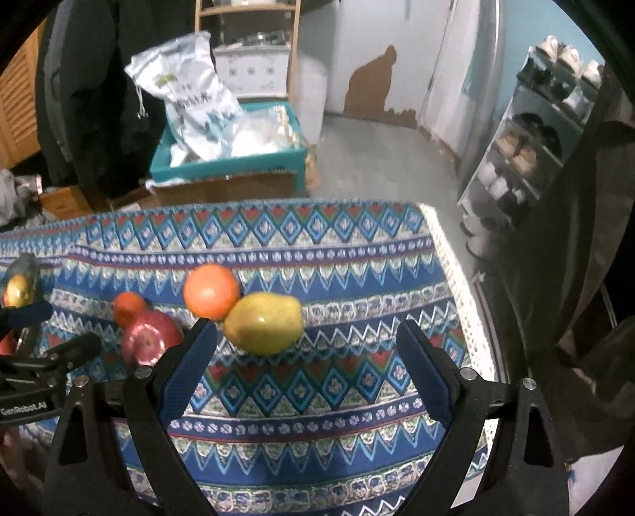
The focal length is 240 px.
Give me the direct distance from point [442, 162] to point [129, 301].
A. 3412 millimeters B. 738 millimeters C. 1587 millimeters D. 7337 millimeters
C
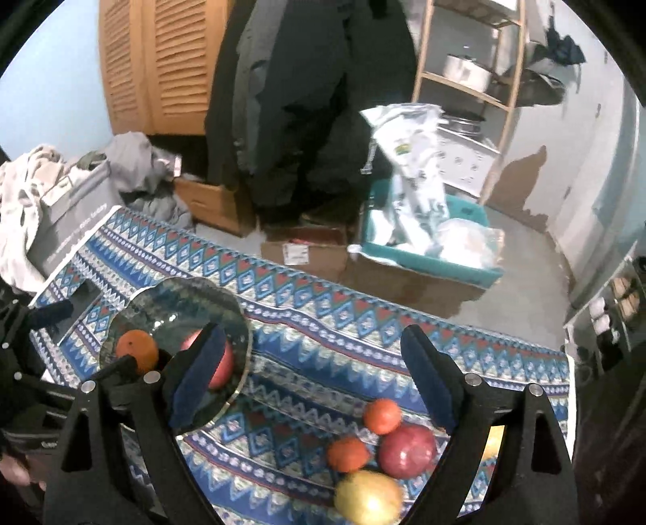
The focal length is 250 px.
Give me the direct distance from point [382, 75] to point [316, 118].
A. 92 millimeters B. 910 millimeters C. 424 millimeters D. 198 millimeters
D
